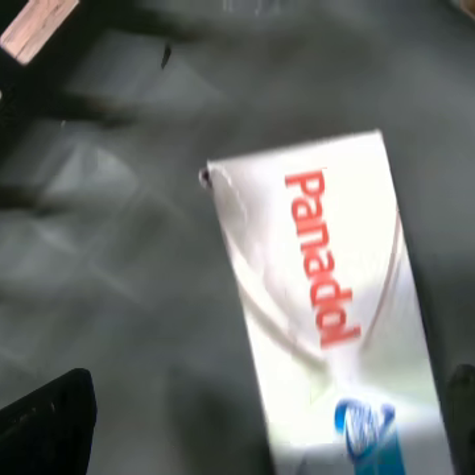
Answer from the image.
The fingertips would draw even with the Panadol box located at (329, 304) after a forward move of 0.043 meters.
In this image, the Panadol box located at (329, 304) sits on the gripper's right.
